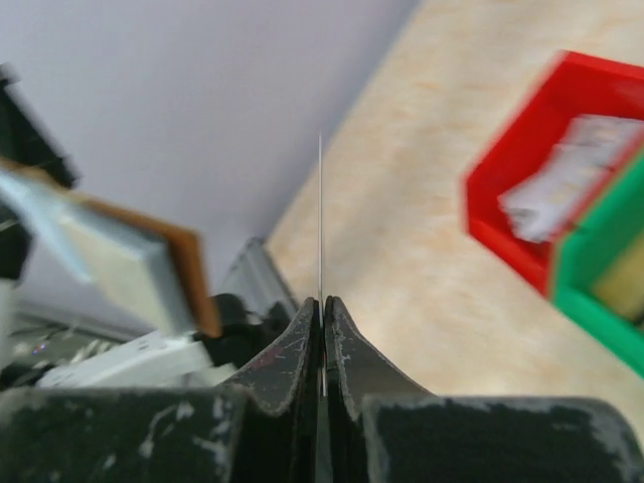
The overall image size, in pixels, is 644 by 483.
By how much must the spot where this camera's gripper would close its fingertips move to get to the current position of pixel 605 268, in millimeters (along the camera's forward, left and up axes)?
(176, -217, 1)

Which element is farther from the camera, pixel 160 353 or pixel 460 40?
pixel 460 40

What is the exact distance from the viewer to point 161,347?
53.1cm

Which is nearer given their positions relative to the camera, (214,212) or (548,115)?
(548,115)

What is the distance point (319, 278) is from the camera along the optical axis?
649 millimetres

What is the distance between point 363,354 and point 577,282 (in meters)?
0.294

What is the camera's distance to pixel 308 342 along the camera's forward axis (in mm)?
100

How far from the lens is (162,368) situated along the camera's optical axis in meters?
0.535

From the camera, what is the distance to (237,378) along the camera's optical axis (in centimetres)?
7.9

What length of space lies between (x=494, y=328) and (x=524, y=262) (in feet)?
0.263

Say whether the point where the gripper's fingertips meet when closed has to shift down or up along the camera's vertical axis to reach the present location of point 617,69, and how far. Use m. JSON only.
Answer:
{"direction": "up", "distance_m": 0.152}

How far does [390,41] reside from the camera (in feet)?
2.600

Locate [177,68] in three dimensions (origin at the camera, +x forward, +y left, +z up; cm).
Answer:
(69.6, 22.9, 27.3)

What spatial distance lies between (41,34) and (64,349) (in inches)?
21.01

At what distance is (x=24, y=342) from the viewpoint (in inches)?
30.26

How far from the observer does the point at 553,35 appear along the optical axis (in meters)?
0.475

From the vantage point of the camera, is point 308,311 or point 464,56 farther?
point 464,56

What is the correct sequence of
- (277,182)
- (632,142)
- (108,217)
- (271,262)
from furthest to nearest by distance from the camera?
(277,182)
(271,262)
(632,142)
(108,217)

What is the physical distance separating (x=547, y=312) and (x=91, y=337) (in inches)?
30.92

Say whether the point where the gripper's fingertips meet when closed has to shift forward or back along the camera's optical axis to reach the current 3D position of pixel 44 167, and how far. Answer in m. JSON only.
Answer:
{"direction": "forward", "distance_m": 0.167}

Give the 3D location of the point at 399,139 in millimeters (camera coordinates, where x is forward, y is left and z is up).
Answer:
(624, -112, 147)

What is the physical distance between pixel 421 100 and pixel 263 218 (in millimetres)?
398

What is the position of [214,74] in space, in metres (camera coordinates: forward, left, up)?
(0.718, 0.175, 0.273)

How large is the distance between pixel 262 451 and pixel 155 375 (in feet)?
1.812

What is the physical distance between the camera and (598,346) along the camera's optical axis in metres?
0.330

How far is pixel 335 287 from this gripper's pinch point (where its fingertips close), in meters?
0.468

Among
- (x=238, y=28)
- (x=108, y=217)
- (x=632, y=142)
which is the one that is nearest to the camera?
(x=108, y=217)
